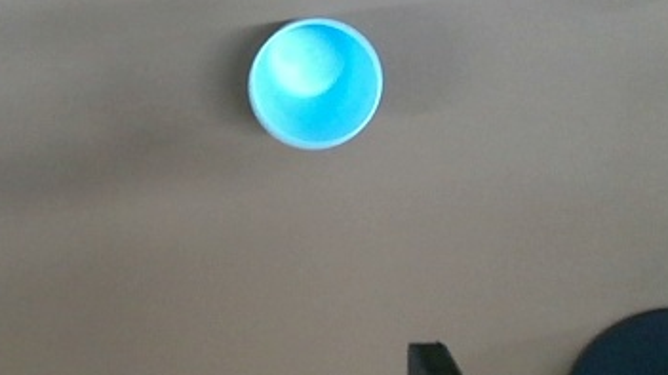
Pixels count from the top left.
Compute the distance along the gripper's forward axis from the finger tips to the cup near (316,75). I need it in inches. 13.5 in
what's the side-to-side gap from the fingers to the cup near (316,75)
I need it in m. 0.064 m right
